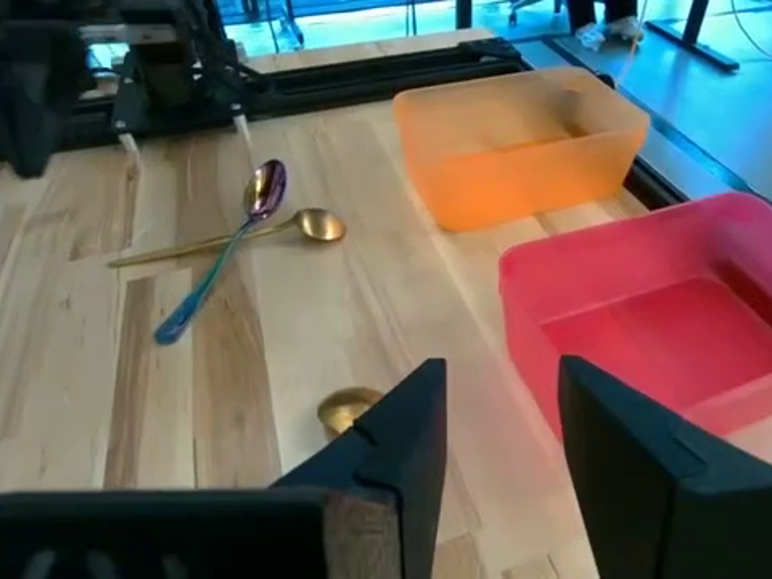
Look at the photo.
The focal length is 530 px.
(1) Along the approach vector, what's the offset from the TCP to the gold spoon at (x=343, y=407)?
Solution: 6.1 inches
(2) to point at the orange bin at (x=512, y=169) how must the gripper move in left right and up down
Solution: Right 1.2 inches, up 0.1 inches
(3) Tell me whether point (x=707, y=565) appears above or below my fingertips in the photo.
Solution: Below
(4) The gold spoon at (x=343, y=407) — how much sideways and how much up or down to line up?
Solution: Left 2.9 inches, down 4.3 inches
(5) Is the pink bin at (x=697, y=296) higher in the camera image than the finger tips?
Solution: Yes
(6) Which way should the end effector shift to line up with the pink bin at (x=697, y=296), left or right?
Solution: Right
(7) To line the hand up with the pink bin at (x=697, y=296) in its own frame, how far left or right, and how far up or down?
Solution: Right 6.2 inches, down 3.0 inches
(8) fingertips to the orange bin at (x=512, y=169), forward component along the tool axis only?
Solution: 11.9 inches
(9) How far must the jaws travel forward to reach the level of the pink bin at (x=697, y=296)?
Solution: 9.5 inches
